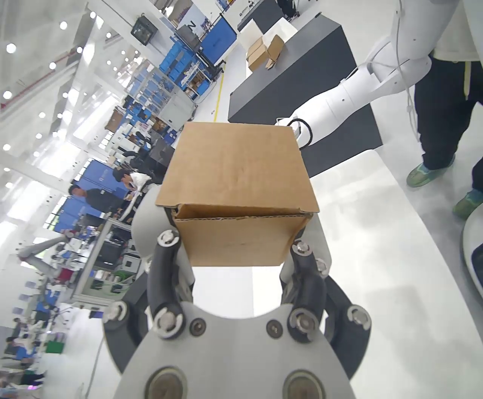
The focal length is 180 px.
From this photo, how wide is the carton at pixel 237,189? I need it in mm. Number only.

85

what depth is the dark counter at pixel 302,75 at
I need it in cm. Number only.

92.9

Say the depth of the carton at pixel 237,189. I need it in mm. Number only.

99

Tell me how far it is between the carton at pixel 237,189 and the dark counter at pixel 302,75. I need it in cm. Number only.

111.7

